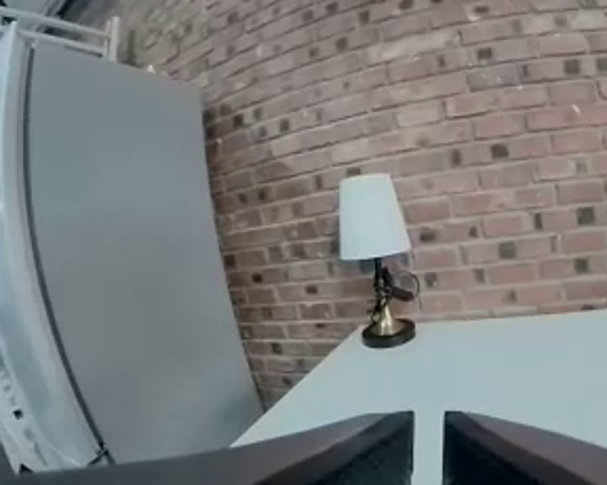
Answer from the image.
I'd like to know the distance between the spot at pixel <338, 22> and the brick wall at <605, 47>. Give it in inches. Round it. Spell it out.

Twenty-six inches

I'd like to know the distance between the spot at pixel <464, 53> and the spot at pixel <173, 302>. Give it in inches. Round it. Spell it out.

Thirty-six inches

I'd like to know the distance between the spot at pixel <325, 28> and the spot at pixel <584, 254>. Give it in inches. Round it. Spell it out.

Thirty-five inches

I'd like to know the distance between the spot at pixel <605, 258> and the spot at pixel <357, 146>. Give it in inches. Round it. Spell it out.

Twenty-six inches

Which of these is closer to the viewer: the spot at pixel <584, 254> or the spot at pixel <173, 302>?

The spot at pixel <584, 254>

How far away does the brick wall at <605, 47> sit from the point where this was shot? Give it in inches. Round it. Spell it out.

Seventeen inches

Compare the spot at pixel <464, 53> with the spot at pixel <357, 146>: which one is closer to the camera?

The spot at pixel <464, 53>

